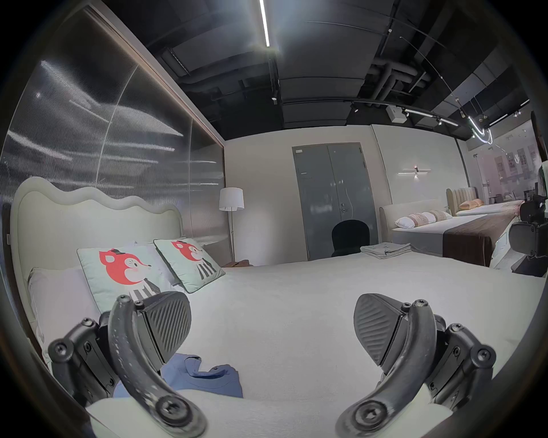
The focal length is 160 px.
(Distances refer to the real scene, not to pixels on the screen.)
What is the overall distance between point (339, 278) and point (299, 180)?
2395 millimetres

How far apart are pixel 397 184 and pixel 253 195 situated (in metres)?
2.96

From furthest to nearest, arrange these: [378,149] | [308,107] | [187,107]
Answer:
[378,149]
[308,107]
[187,107]

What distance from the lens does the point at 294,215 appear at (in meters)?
2.90

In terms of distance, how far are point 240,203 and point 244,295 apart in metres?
1.71

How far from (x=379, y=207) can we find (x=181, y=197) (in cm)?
330.9

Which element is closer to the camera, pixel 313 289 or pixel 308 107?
pixel 313 289

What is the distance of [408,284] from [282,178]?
2.70 meters

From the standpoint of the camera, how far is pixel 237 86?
8.438ft

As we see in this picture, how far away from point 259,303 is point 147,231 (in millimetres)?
995

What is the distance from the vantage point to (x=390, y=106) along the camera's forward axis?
8.534 ft

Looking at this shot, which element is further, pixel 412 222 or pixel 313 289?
pixel 412 222

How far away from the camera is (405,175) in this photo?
2.67m

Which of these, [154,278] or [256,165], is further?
[256,165]

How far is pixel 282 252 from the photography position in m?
2.88

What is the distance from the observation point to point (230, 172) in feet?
10.07

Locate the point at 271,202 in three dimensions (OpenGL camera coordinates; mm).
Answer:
(-66, 293, -2949)

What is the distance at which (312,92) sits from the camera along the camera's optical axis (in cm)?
198.3

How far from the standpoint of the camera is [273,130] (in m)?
3.03

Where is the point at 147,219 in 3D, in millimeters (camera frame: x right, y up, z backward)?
(-984, -8, -1013)

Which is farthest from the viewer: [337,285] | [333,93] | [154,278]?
[333,93]

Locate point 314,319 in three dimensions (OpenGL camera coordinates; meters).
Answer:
(0.126, -0.324, -0.446)

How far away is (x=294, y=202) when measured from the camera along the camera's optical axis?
2.91 meters
